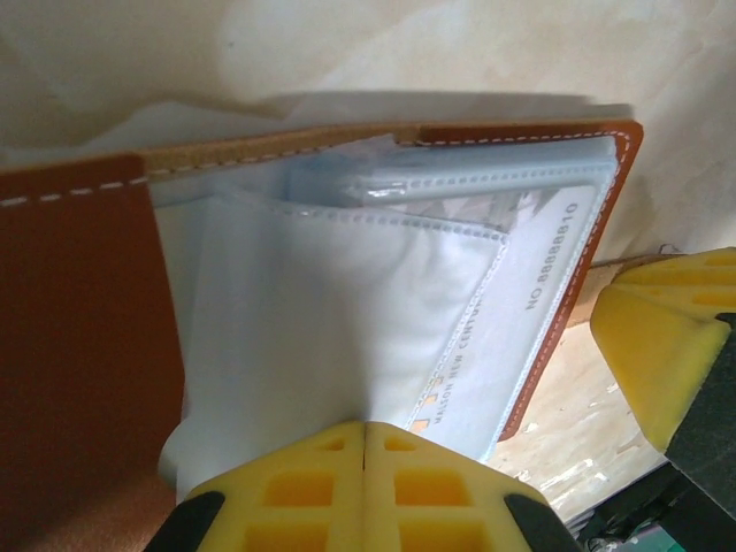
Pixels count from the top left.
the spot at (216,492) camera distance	6.3 cm
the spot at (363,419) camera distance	9.0 cm
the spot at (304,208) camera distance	6.3 cm
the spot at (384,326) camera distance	7.9 cm
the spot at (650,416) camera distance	10.6 cm
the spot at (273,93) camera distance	6.2 cm
